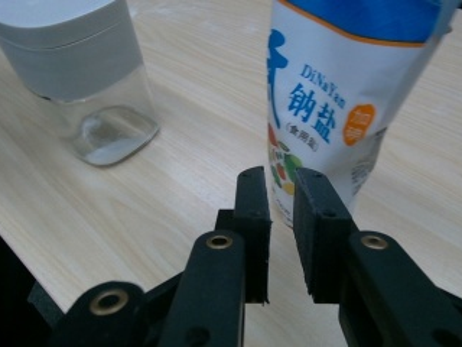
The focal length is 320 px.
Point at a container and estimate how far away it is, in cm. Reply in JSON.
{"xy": [65, 49], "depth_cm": 17.7}
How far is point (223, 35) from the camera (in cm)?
39.3
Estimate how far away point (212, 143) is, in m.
0.270
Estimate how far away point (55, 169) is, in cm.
24.8
